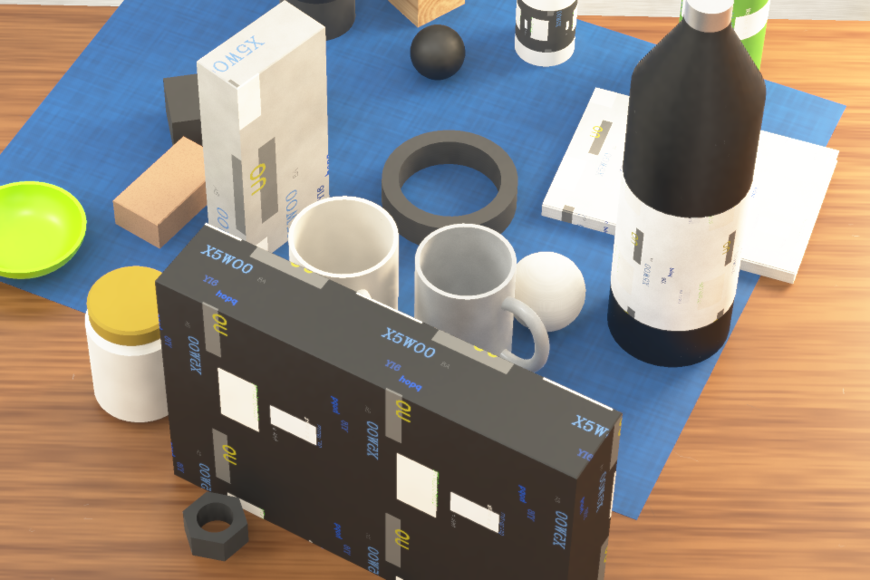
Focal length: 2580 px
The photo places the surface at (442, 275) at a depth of 1.8 m.
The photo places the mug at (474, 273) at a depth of 1.8 m.
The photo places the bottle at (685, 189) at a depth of 1.7 m.
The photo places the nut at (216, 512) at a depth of 1.7 m.
